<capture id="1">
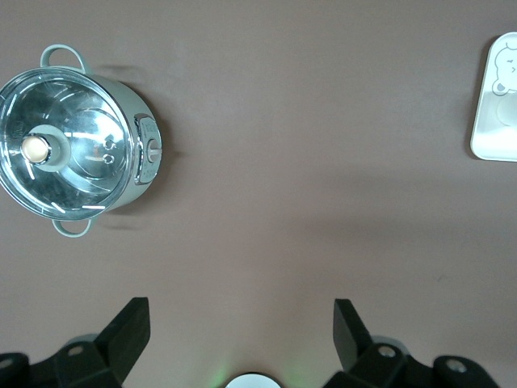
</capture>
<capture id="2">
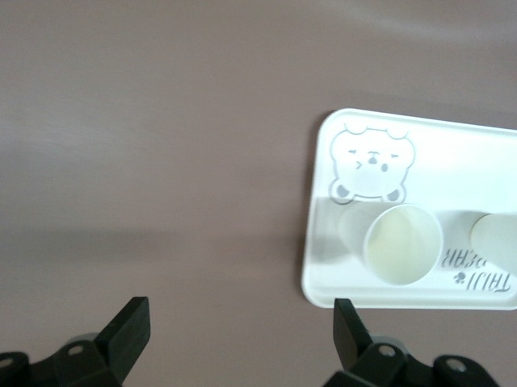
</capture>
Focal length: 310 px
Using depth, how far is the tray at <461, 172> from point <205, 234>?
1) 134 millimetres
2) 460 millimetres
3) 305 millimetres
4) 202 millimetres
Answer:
3) 305 millimetres
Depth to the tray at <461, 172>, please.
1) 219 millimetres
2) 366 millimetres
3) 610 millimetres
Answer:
2) 366 millimetres
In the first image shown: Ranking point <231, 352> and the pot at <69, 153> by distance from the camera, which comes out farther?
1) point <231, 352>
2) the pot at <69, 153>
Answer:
1) point <231, 352>
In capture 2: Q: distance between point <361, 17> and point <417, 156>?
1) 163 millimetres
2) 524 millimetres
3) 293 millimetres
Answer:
1) 163 millimetres
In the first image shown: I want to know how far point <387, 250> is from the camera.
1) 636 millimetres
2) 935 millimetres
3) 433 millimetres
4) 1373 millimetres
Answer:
1) 636 millimetres
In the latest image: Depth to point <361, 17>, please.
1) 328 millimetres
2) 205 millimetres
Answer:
1) 328 millimetres
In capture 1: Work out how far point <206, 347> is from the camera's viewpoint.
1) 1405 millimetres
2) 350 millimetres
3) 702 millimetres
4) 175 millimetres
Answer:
3) 702 millimetres
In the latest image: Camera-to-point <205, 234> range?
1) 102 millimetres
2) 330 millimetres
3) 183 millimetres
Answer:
2) 330 millimetres
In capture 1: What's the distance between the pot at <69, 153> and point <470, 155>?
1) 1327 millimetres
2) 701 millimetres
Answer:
2) 701 millimetres
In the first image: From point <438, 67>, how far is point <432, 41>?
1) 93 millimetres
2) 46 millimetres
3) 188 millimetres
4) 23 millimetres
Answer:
2) 46 millimetres
